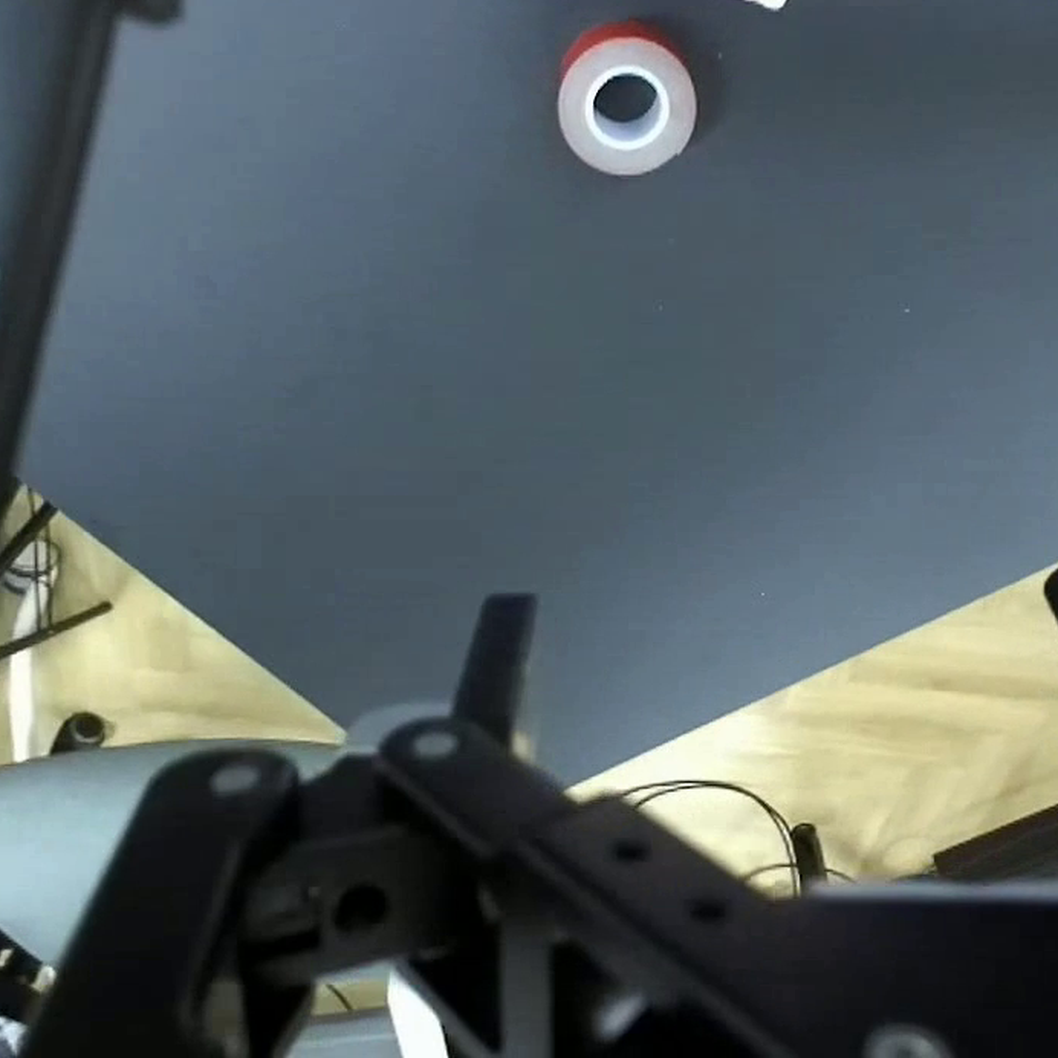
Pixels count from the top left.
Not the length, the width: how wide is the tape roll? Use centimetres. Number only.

5.2

